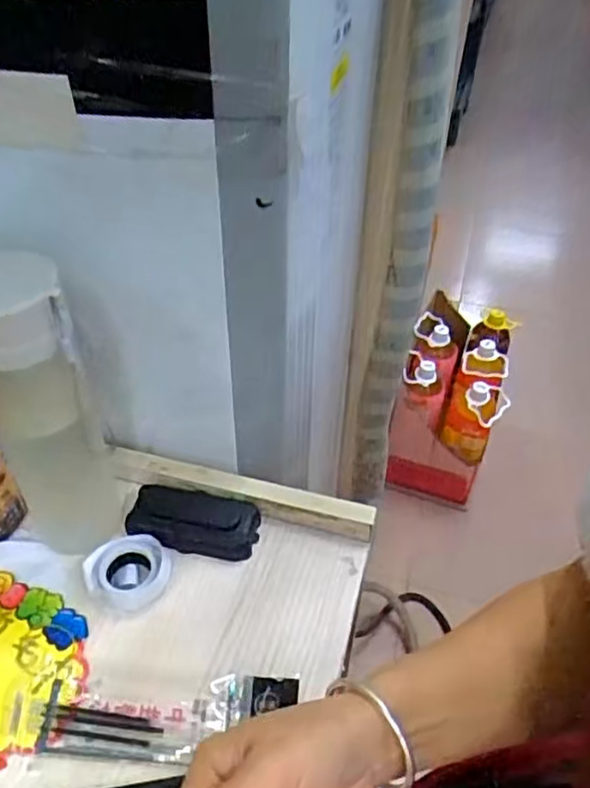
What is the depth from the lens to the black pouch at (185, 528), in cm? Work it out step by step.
Edge pixels: (127, 514), (259, 537)
Physical size across the line of sight ~ 11.4 cm
Apparent size = sqrt((259 - 127)**2 + (537 - 514)**2) = 134 px
Focal length ~ 650 px
Distance from the camera = focal length * physical size / apparent size = 650 * 11.4 / 134 = 55.3 cm
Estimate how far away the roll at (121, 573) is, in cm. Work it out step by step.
Edge pixels: (82, 571), (171, 571)
Physical size across the line of sight ~ 7.1 cm
Apparent size = 171 - 82 = 89 px
Distance from the camera = focal length * physical size / apparent size = 650 * 7.1 / 89 = 51.9 cm
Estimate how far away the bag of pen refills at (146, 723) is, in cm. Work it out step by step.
Edge pixels: (28, 709), (296, 703)
Physical size across the line of sight ~ 18.3 cm
Apparent size = sqrt((296 - 28)**2 + (709 - 703)**2) = 268 px
Distance from the camera = focal length * physical size / apparent size = 650 * 18.3 / 268 = 44.4 cm
